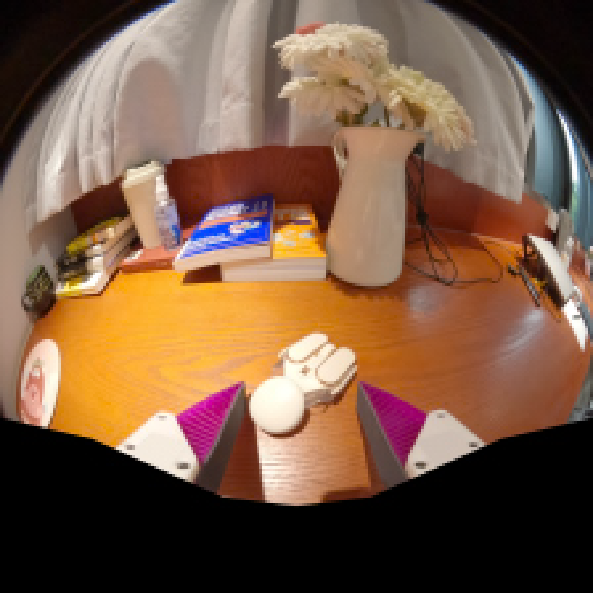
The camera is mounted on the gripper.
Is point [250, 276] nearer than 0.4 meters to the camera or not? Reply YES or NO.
YES

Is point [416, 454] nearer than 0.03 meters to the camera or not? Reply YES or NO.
NO

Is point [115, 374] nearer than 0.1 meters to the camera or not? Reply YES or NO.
NO

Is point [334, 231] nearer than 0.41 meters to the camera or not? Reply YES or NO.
YES

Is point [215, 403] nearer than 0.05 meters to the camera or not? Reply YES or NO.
NO

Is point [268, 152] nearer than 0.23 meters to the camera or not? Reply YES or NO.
NO

